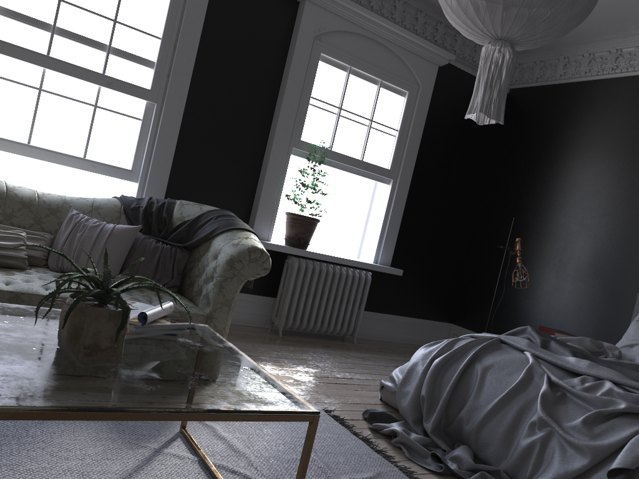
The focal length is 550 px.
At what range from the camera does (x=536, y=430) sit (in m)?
3.05

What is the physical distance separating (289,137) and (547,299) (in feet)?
11.3

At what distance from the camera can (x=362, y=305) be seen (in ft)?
20.0

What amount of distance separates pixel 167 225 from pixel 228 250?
0.73 metres

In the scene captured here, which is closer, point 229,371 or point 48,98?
point 229,371

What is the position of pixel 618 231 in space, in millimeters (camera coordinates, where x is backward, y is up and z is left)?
(-5753, 196, -3111)

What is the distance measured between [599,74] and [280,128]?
3.69 meters

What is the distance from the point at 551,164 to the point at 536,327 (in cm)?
192

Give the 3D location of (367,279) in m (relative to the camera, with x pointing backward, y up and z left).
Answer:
(-6.09, -0.31, -0.53)

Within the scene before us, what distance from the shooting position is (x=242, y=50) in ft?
17.4

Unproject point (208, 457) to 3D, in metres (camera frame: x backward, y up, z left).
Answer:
(-2.59, -0.97, 0.52)

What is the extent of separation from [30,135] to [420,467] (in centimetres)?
385

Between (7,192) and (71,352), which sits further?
(7,192)

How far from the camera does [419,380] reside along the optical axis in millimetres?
3654

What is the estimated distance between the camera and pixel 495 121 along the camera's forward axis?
107 inches

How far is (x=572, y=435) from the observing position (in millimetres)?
2885

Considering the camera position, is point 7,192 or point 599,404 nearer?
point 599,404

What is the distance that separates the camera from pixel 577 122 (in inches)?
251

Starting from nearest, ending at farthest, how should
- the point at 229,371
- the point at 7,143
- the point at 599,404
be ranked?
the point at 229,371 < the point at 599,404 < the point at 7,143

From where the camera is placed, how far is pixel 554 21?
8.16ft

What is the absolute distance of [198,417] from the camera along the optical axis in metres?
1.64

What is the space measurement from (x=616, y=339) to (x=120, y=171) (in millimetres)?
5054

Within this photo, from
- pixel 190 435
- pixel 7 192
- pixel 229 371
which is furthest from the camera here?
pixel 7 192
